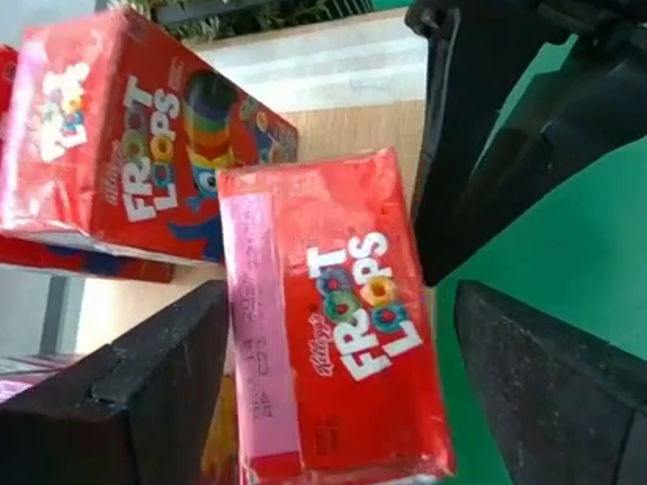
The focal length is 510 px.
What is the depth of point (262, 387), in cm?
10.3
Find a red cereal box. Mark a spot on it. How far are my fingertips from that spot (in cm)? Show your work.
Where the fingertips would meet: at (344, 301), depth ≈ 11.0 cm
Red cereal box: at (340, 396), depth ≈ 10.1 cm
Forward = object depth - fingertip depth = 10.1 - 11.0 = -0.9 cm
Right of the fingertips ≈ -0.1 cm
Down from the fingertips ≈ 1.8 cm
Straight-line distance = √(forward² + right² + down²) = √((-0.9)² + (-0.1)² + 1.8²) = 2.0 cm
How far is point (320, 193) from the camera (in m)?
0.114
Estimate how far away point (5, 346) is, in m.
1.606
